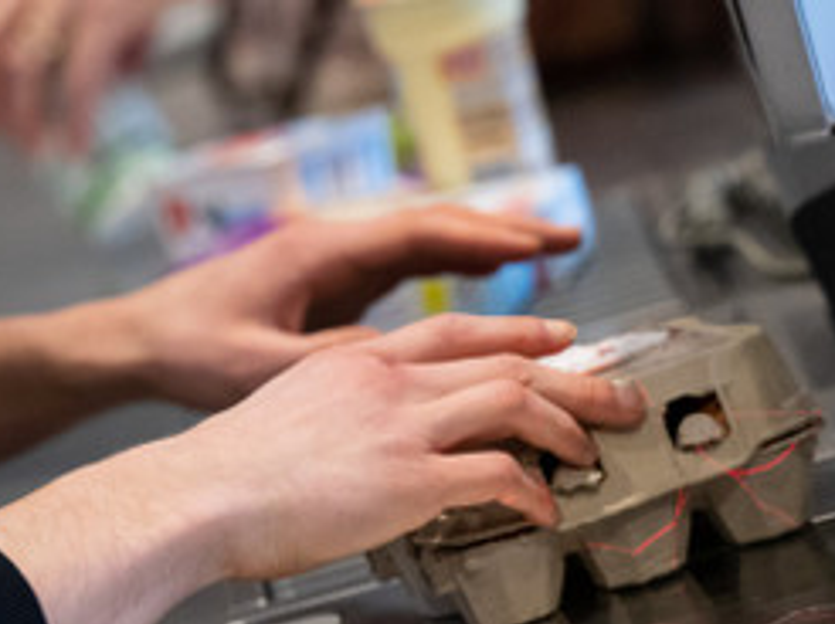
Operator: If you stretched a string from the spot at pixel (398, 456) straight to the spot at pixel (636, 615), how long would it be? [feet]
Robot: 0.4 ft.
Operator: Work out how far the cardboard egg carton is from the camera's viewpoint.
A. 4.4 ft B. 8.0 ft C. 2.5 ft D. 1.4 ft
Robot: A
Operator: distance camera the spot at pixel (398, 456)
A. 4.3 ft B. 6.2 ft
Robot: A
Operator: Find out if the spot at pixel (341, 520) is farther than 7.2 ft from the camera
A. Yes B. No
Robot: B
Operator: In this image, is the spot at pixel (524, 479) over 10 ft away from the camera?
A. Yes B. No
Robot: B
